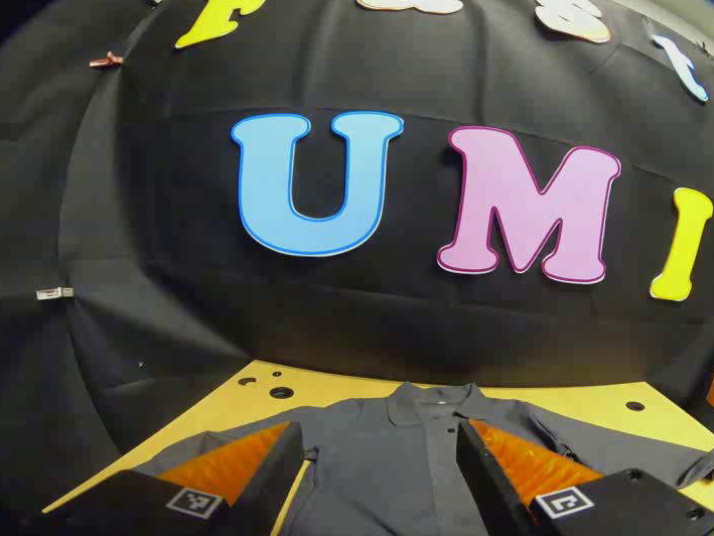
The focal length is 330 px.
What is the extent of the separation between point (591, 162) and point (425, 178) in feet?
1.130

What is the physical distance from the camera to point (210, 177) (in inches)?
25.48

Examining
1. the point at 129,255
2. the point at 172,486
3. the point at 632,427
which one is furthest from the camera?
the point at 129,255

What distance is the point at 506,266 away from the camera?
581 mm

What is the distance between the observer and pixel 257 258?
0.680m

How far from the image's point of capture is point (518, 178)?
524 millimetres

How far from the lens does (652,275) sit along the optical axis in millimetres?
504

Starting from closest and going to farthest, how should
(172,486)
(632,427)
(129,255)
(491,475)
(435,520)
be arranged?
(172,486) < (491,475) < (435,520) < (632,427) < (129,255)

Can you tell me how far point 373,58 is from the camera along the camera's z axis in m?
0.519

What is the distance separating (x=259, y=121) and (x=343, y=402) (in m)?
0.682

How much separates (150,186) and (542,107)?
0.906 m

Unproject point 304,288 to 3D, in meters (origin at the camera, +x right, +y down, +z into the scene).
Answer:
(-0.113, 0.049, 0.684)

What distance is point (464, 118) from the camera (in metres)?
0.522

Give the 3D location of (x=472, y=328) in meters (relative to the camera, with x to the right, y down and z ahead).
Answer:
(0.244, 0.145, 0.639)

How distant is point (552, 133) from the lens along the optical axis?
48.6cm

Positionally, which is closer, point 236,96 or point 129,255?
point 236,96

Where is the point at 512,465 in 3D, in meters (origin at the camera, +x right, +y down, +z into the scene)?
(0.060, 0.088, 0.093)

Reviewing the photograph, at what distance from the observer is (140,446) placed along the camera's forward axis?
378 mm

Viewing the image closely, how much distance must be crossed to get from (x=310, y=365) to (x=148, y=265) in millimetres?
517

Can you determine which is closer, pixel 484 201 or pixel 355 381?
pixel 484 201

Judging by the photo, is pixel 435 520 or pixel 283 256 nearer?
pixel 435 520

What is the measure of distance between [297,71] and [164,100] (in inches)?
14.77

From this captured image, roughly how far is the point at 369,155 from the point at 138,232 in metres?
0.616
